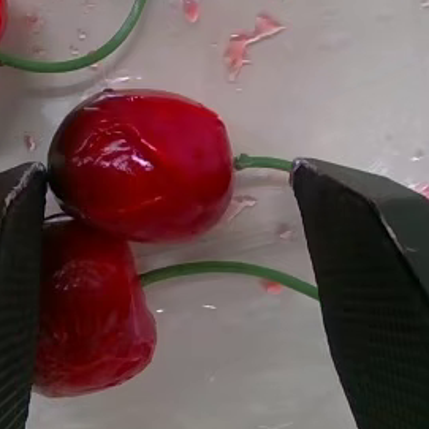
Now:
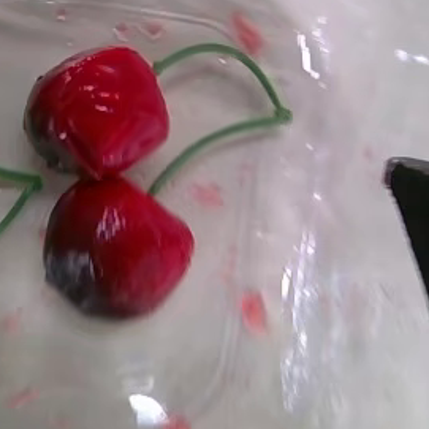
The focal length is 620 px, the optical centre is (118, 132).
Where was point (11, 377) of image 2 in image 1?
hidden
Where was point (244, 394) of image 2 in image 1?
out of view
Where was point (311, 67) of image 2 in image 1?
out of view
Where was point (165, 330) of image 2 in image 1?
[380, 85]
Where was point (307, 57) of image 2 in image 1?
out of view
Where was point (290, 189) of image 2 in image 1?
out of view
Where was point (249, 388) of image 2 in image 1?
out of view
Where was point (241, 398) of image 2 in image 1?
out of view
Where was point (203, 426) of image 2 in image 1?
out of view
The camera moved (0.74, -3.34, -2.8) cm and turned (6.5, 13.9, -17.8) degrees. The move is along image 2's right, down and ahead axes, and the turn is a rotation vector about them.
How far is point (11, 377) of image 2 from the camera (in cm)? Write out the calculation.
Same point in image 1: hidden, so can't triangulate
Depth by eye ≈ 14.7 cm
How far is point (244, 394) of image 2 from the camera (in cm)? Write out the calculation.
Same point in image 1: out of view, so can't triangulate
Depth by eye ≈ 15.8 cm
